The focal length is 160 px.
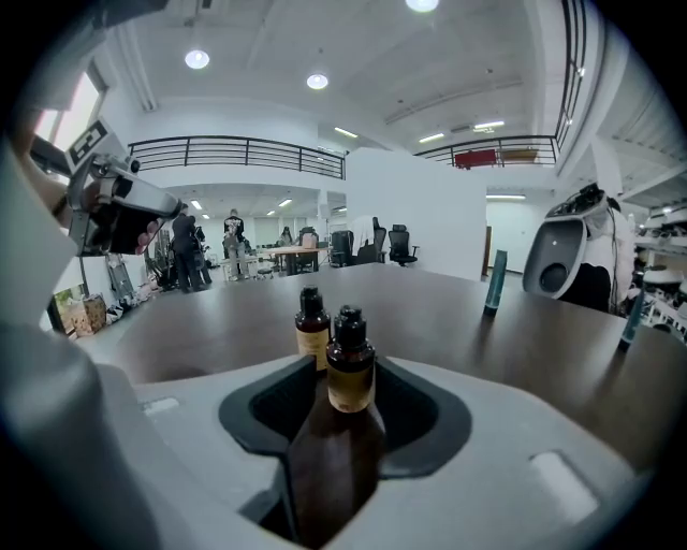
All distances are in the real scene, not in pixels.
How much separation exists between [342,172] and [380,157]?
5.177 ft

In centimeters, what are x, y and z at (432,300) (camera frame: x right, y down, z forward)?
(17.3, 4.6, 30.1)

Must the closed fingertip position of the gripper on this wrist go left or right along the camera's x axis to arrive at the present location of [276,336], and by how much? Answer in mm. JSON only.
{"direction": "left", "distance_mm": 82}

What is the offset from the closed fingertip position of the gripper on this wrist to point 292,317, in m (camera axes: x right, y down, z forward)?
(-0.077, 0.010, 0.137)

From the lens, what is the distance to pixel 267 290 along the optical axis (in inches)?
14.09

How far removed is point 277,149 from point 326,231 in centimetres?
262.8

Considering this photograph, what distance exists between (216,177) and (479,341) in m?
4.646

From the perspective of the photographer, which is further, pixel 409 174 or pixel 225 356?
pixel 409 174

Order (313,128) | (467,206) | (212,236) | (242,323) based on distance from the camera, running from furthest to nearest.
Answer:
1. (212,236)
2. (313,128)
3. (467,206)
4. (242,323)

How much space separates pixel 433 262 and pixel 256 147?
514.6 centimetres

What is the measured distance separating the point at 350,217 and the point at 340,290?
15.545ft

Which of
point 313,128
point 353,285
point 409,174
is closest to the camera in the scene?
point 353,285

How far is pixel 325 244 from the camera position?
6.614ft

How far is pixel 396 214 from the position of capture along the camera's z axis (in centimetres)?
361.6

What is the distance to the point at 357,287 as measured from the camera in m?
0.389

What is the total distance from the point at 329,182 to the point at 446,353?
524.4 cm

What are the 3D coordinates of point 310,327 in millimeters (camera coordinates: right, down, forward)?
(-29, 41, 128)

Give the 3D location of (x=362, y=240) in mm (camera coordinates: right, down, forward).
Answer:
(221, -502, 2121)

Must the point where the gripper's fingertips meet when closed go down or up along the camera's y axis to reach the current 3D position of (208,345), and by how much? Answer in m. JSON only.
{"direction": "down", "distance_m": 0.032}

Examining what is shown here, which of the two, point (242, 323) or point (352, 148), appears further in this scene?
point (352, 148)

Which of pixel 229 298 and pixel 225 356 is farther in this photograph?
pixel 229 298

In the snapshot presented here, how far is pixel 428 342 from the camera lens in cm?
17.7

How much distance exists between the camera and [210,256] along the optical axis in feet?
18.452

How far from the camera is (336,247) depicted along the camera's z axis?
14.512ft

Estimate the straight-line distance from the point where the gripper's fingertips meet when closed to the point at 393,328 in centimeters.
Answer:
12.9

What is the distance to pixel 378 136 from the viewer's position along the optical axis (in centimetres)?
534.4

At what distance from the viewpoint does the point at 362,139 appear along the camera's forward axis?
534.4cm
